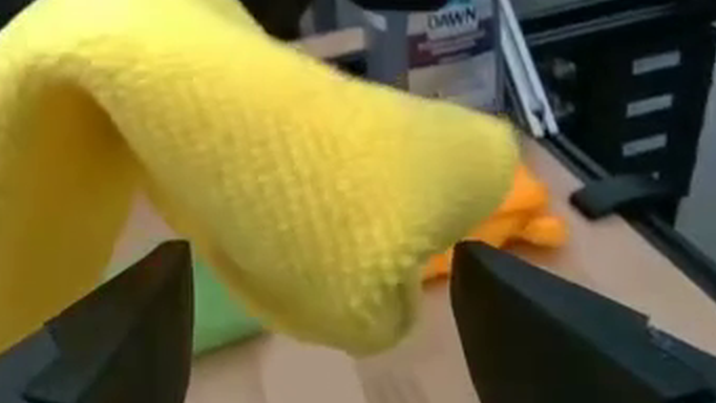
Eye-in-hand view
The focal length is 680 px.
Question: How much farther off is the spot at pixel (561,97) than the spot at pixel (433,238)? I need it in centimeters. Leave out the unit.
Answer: 57.9

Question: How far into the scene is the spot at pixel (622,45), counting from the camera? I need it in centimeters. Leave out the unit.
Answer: 64.7

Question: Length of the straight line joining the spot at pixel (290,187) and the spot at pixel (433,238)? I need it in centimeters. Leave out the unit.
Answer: 2.1

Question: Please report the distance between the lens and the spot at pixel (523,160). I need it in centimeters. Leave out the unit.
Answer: 51.3

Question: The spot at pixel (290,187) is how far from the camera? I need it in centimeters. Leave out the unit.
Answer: 9.2

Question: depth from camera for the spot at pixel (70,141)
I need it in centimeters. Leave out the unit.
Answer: 10.1

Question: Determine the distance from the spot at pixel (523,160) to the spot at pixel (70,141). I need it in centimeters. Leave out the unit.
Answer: 44.4

